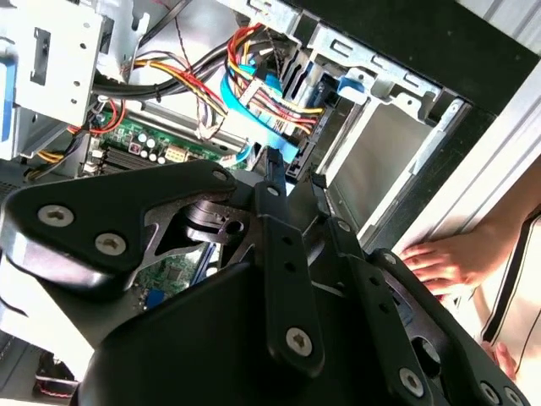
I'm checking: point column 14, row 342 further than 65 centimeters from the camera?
No.
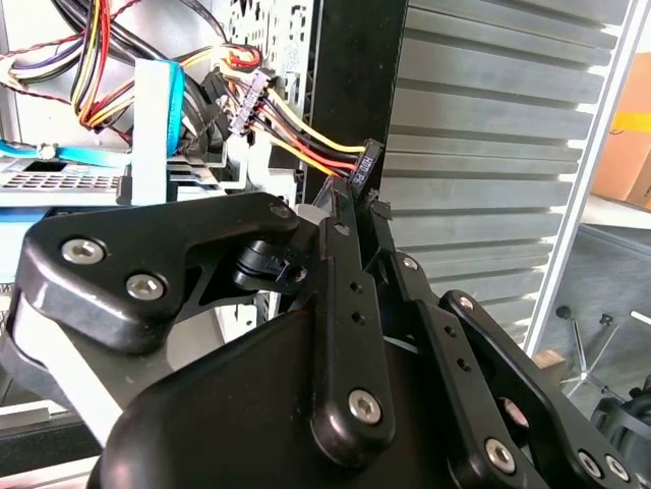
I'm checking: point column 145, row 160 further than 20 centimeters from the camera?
No.
